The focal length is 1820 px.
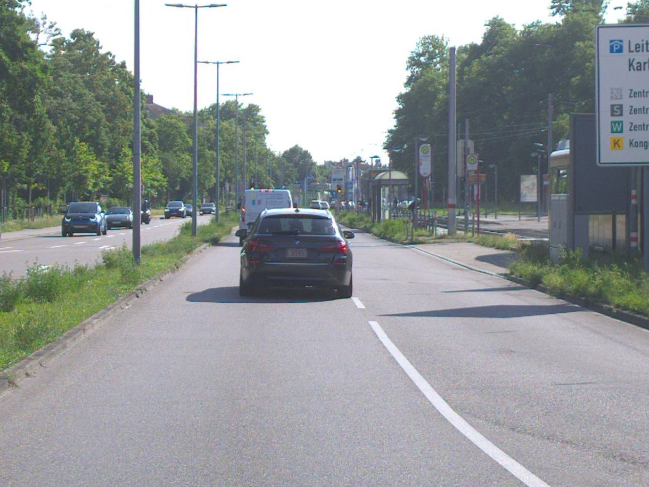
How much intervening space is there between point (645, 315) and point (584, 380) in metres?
8.71

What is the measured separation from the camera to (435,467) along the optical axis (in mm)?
10655

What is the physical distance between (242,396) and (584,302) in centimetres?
1493

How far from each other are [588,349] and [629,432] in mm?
7500

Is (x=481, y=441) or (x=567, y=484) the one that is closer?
(x=567, y=484)

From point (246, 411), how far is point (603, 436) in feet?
8.89

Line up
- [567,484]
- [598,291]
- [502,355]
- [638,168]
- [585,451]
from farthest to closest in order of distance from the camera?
[638,168] > [598,291] > [502,355] > [585,451] > [567,484]

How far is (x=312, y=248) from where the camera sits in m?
28.7

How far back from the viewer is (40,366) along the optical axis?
16.0 metres

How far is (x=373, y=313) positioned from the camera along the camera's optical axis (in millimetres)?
25732

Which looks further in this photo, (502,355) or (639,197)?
(639,197)

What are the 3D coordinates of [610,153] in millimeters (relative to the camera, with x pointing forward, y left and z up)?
(30912, -4818, 1501)

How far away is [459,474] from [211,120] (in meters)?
57.3

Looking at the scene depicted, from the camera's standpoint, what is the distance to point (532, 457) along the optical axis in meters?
11.2

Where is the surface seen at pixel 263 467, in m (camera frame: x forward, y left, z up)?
(10.64, 0.35, -1.29)

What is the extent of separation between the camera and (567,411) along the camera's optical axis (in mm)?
13750

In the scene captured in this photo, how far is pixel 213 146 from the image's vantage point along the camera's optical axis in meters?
67.4

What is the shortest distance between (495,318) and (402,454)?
1386cm

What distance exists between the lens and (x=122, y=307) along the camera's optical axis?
24.8 m

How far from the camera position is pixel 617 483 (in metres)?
10.2

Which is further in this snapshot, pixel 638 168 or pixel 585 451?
pixel 638 168

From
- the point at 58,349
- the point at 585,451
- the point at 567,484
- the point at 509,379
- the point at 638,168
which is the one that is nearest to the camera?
the point at 567,484

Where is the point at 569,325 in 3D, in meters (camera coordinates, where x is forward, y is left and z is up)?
(23.78, -3.17, -1.06)
